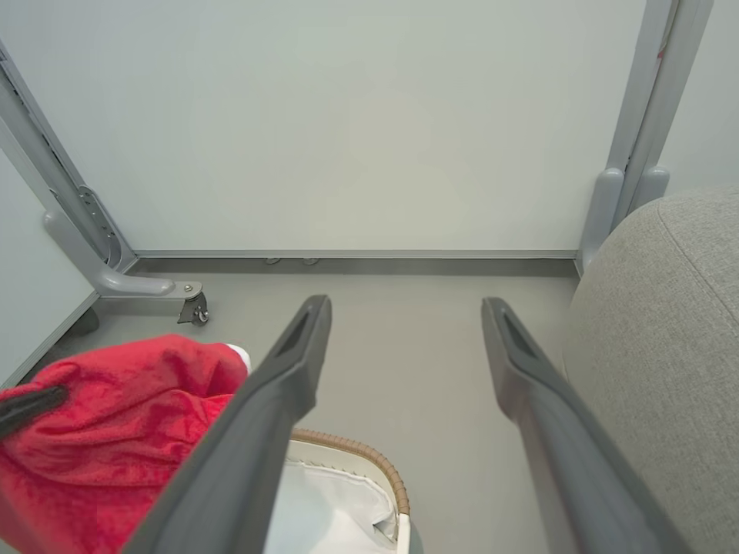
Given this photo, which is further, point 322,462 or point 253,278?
point 253,278

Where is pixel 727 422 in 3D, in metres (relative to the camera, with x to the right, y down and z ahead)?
(0.202, 0.082, 0.195)

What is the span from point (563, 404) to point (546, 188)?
23.72 inches

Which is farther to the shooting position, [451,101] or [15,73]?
[15,73]

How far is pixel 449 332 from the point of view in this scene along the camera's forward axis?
2.130 feet

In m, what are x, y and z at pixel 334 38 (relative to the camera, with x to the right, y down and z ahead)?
(-0.047, -0.326, 0.511)

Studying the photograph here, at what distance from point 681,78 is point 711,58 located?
38 mm

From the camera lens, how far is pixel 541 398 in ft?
0.240

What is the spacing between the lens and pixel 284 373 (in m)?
0.084

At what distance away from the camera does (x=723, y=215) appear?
27.3cm

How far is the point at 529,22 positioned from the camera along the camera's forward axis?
45.9 cm

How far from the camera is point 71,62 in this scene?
59.3 centimetres

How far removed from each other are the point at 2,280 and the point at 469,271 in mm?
783

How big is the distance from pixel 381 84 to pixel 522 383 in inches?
21.59

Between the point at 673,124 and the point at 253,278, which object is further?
the point at 253,278

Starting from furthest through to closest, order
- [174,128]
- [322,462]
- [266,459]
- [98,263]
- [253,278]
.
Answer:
[253,278]
[98,263]
[174,128]
[322,462]
[266,459]

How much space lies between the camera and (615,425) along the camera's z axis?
0.294m

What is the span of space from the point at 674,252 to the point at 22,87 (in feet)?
3.015

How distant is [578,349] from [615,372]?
0.091 metres

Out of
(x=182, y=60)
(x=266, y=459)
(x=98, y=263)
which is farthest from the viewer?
(x=98, y=263)

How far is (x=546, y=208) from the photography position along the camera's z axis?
61.5cm

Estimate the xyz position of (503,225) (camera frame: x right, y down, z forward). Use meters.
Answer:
(0.236, -0.090, 0.648)

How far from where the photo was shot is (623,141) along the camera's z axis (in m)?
0.526
